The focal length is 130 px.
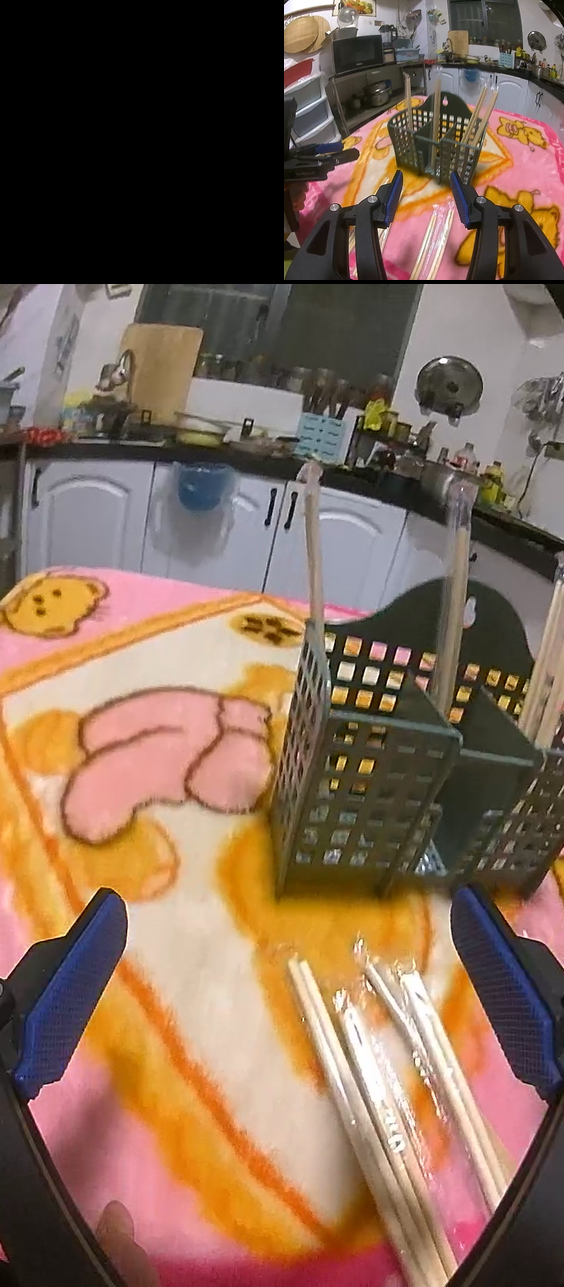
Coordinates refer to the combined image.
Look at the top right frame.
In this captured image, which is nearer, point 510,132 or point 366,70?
point 510,132

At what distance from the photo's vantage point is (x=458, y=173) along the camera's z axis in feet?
0.71

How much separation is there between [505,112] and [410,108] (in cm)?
48.2

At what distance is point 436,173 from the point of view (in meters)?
0.25

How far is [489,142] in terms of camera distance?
0.36 meters

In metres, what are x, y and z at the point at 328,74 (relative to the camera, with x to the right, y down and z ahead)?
(-0.715, -0.494, 0.702)

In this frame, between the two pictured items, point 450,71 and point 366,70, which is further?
point 450,71

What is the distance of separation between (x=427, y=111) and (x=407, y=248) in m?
0.26

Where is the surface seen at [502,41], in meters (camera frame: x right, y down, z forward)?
(1.118, -1.432, 1.250)

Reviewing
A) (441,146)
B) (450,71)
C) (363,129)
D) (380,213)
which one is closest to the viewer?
(380,213)

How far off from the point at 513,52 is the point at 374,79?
6.246ft

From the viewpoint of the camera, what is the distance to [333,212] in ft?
0.19

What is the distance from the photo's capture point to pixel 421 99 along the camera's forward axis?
0.69 metres

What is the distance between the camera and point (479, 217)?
6.4 cm

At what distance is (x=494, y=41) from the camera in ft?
4.31

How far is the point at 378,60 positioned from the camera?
33.37 inches

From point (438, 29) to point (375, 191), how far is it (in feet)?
7.59
